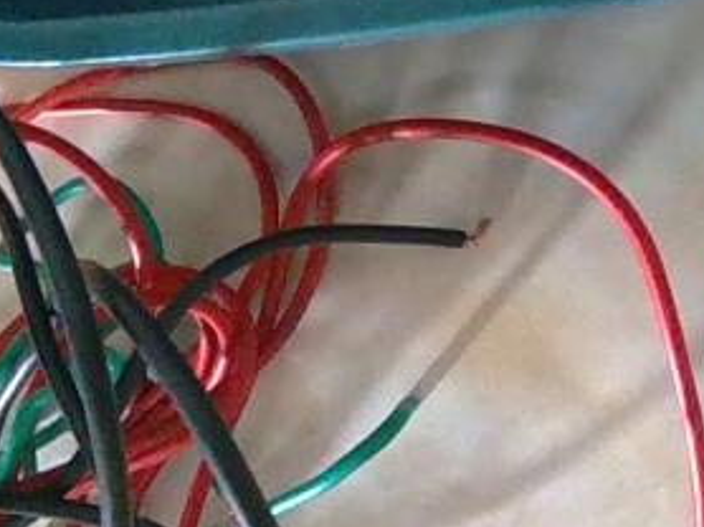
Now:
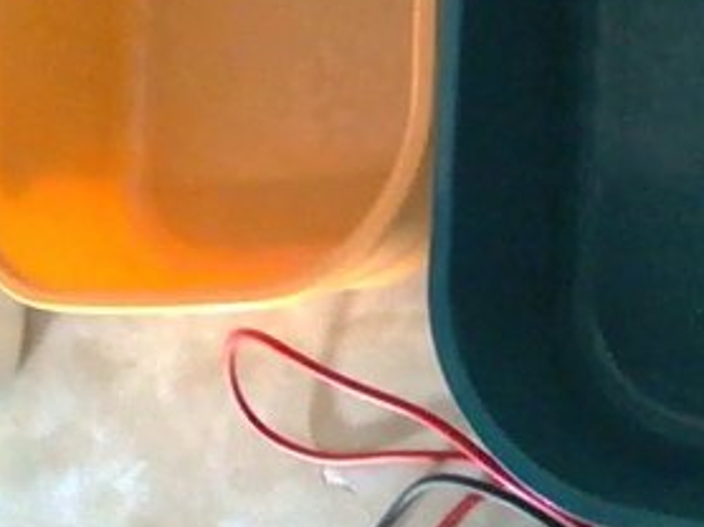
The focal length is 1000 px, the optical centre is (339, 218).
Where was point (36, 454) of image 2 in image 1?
out of view
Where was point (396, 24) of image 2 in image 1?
out of view
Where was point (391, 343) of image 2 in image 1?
out of view
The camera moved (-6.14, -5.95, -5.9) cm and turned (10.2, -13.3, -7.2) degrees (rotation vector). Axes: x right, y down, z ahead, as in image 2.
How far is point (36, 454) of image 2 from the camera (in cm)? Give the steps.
Same point in image 1: out of view, so can't triangulate
Depth ~ 36.0 cm
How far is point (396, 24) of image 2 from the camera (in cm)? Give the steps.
Same point in image 1: out of view, so can't triangulate
Depth ~ 30.6 cm
